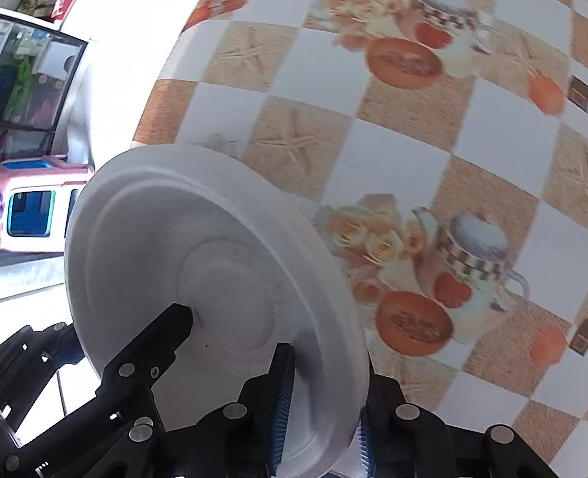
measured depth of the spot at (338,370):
79 mm
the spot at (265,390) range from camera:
85 mm
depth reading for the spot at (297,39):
182 mm
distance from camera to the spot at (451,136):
155 mm
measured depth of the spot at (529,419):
138 mm
